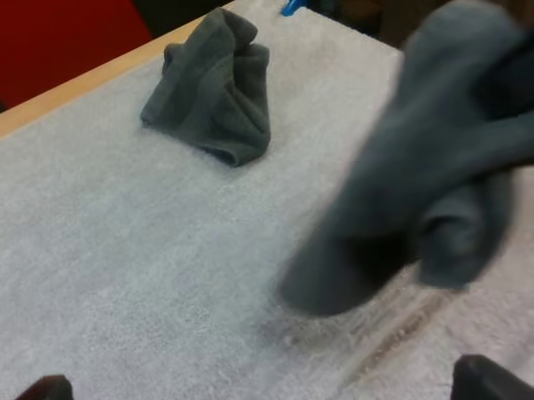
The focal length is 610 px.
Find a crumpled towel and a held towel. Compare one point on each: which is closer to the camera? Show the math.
Crumpled towel: pixel (217, 88), depth ≈ 56.0 cm
Held towel: pixel (423, 169), depth ≈ 25.0 cm
Comparison: 25.0 < 56.0
Answer: held towel
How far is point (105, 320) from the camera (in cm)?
43.7
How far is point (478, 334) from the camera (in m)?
0.416
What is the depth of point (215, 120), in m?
0.560
